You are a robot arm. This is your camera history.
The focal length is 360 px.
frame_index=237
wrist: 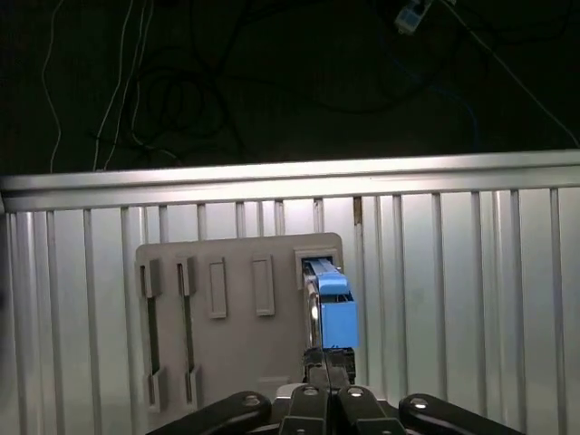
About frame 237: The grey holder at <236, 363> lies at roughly 35.7 cm from the camera.
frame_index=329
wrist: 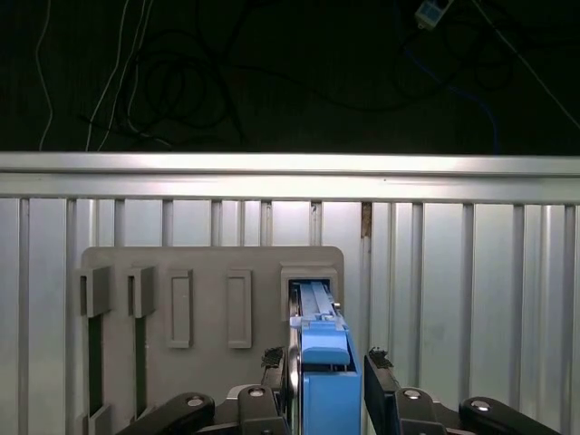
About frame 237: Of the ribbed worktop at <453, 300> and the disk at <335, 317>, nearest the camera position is the disk.
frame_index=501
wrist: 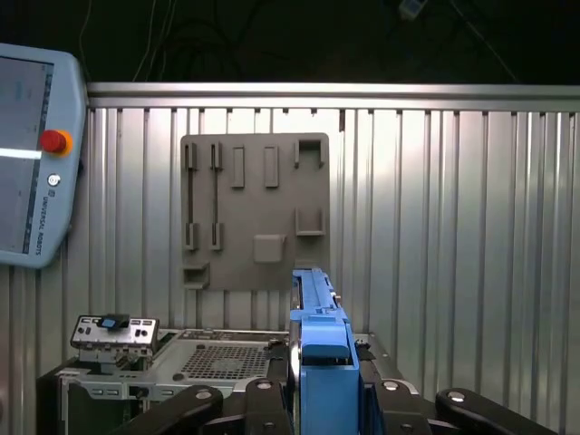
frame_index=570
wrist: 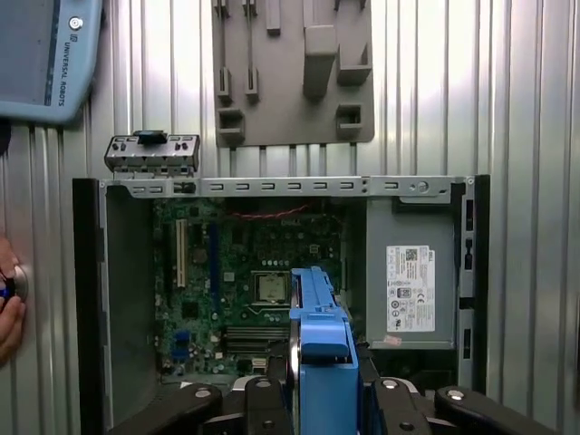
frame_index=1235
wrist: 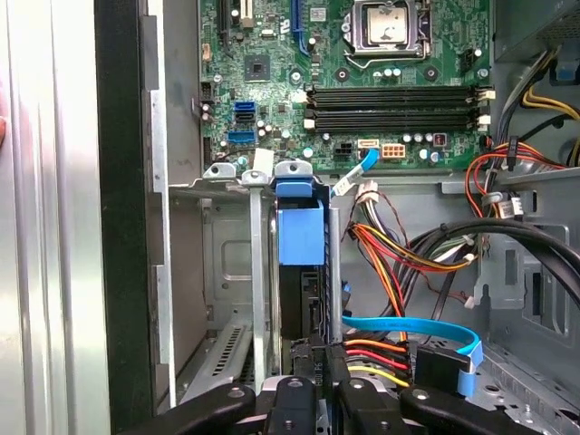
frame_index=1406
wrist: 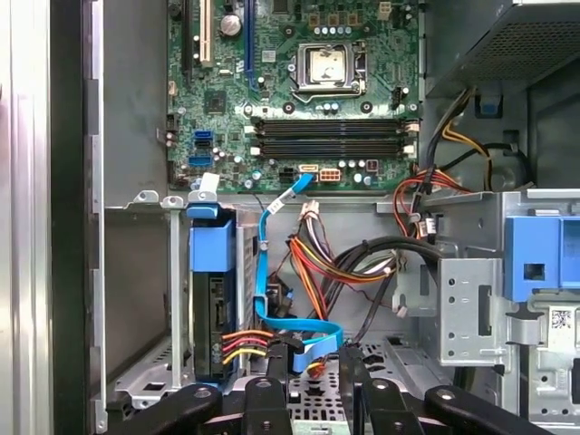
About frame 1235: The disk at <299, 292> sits 17.6 cm from the camera.
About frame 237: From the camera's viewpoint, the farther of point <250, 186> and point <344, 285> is point <250, 186>.
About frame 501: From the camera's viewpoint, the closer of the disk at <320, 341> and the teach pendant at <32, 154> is the disk.
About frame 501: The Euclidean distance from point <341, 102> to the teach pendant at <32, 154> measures 42.8 cm.
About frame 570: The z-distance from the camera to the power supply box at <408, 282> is 31.8 cm.
